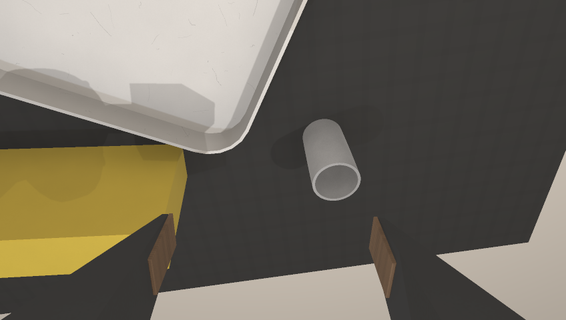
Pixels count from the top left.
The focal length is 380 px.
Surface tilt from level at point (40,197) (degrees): 90 deg
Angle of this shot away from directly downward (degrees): 36 deg
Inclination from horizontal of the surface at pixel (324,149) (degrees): 90 deg
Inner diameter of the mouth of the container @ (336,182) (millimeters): 31 millimetres
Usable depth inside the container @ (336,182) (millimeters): 55 millimetres
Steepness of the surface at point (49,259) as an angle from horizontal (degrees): 0 deg
